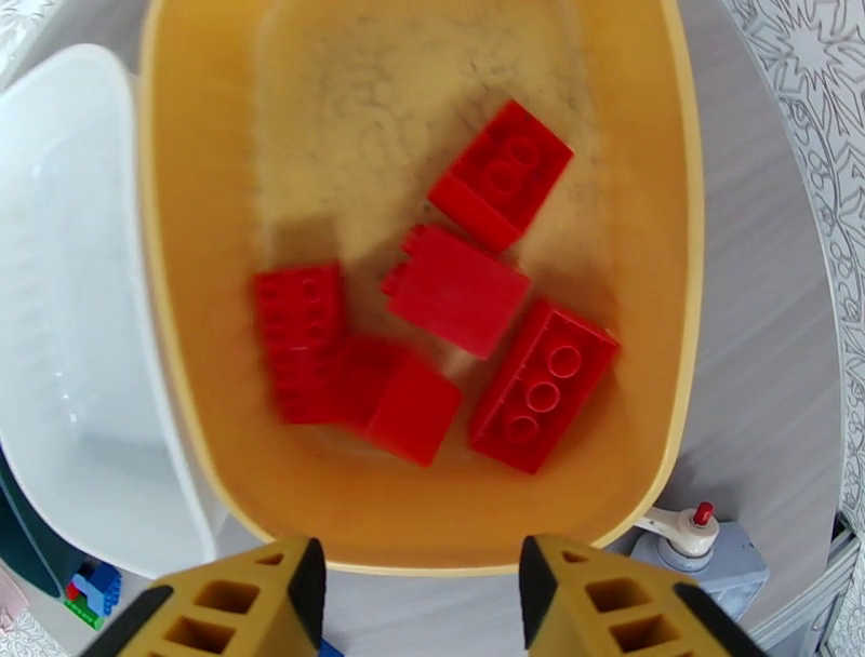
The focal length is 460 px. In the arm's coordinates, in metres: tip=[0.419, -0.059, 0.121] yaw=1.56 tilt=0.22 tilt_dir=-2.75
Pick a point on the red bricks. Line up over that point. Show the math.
Red bricks: at (456, 290)
Going straight down, the gripper lands at: (452, 413)
Offset right in the image ≈ 0.001 m
Offset up in the image ≈ 0.047 m
Image right, in the arm's axes = (cos(yaw), sin(yaw)) = (cos(1.56), sin(1.56)) = (0.011, 1.000)
Image up, in the arm's axes = (-sin(yaw), cos(yaw)) = (-1.000, 0.011)
Move = offset right · image right + offset up · image up = 0.001 · (0.011, 1.000) + 0.047 · (-1.000, 0.011) = (-0.047, 0.002) m
New position = tip + move = (0.419, -0.059) + (-0.047, 0.002) = (0.372, -0.057) m
Length of the move = √((-0.047)² + 0.002²) = 0.047 m
Lined up before the move (within 0.02 m)? 0.047 ≥ 0.02, so no
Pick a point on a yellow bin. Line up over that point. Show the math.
Yellow bin: at (151, 249)
Going straight down, the gripper lands at: (452, 413)
Offset right in the image ≈ -0.090 m
Offset up in the image ≈ 0.066 m
Image right, in the arm's axes = (cos(yaw), sin(yaw)) = (cos(1.56), sin(1.56)) = (0.011, 1.000)
Image up, in the arm's axes = (-sin(yaw), cos(yaw)) = (-1.000, 0.011)
Move = offset right · image right + offset up · image up = -0.090 · (0.011, 1.000) + 0.066 · (-1.000, 0.011) = (-0.067, -0.089) m
New position = tip + move = (0.419, -0.059) + (-0.067, -0.089) = (0.352, -0.148) m
Length of the move = √((-0.067)² + (-0.089)²) = 0.111 m
Lined up before the move (within 0.02 m)? 0.111 ≥ 0.02, so no
